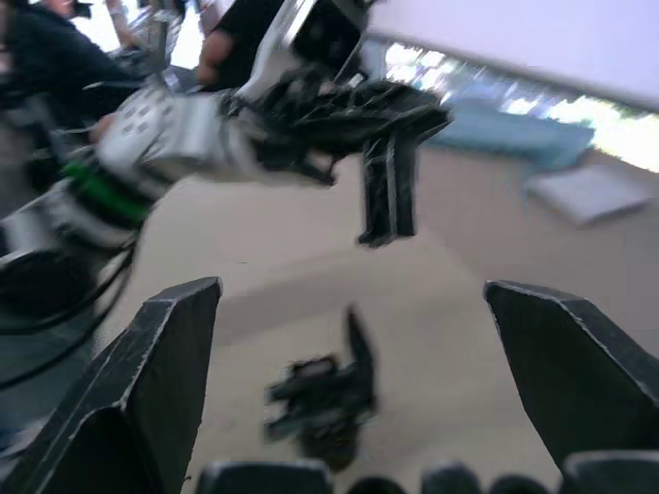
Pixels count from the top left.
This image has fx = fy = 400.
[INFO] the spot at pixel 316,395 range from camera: 10 in
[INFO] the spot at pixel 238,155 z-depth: 10 in
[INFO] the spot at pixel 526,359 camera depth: 3 in
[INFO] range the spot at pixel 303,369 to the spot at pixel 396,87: 7 in
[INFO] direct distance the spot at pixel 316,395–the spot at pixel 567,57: 37 in
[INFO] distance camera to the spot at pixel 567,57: 34 in
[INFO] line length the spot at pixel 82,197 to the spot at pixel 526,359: 11 in
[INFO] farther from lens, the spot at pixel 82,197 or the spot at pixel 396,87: The spot at pixel 82,197
